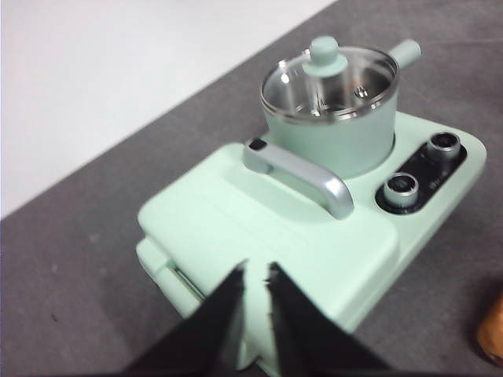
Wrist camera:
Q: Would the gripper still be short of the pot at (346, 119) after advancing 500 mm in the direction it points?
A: no
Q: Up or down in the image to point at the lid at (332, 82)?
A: up
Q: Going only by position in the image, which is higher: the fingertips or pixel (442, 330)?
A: the fingertips
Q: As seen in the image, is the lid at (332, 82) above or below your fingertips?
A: above
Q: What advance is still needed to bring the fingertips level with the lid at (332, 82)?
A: 319 mm
